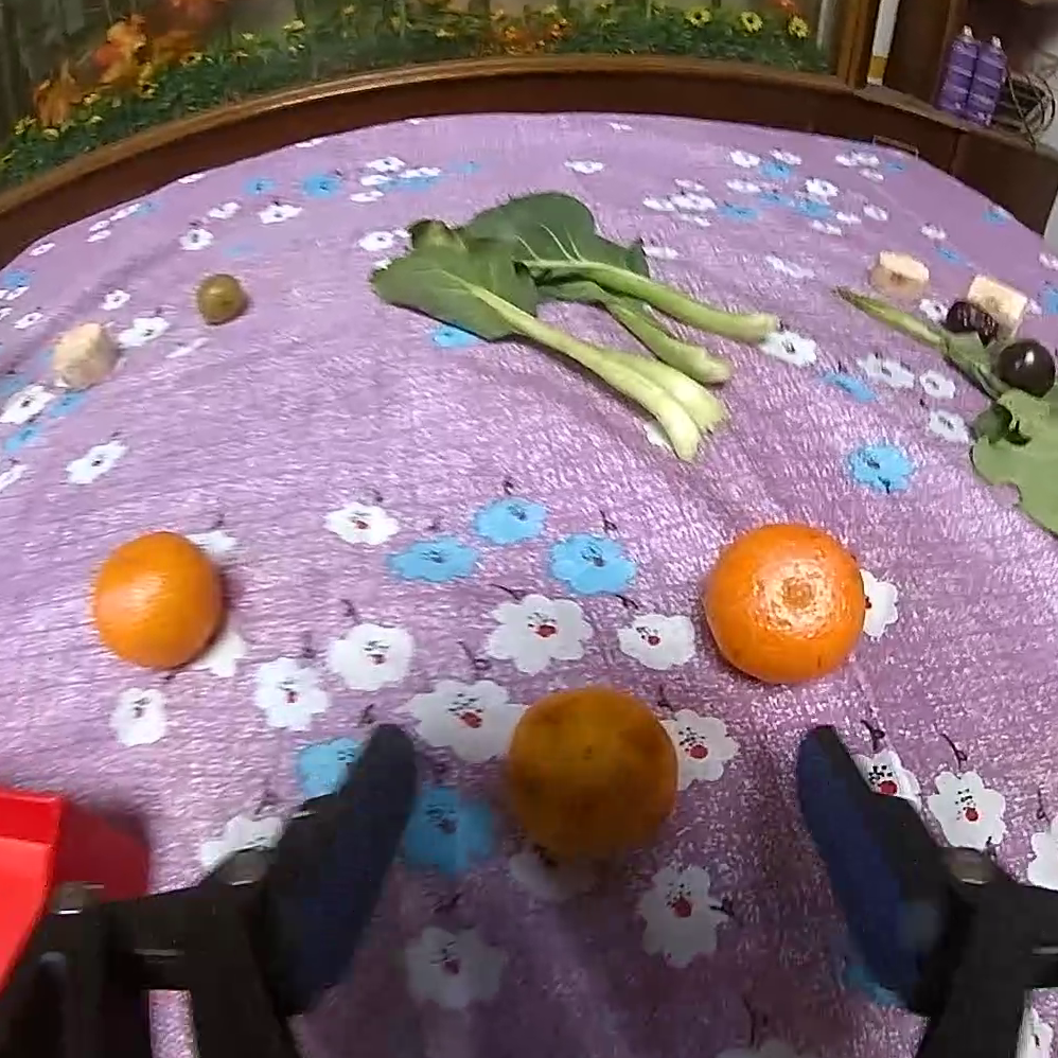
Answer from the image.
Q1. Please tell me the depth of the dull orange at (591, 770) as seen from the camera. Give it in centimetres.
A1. about 10.9 cm

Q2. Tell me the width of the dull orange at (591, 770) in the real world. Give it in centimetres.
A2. about 3.2 cm

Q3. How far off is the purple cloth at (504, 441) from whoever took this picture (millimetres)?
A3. about 197 mm

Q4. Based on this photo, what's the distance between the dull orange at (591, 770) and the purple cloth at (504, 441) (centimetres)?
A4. about 11.8 cm

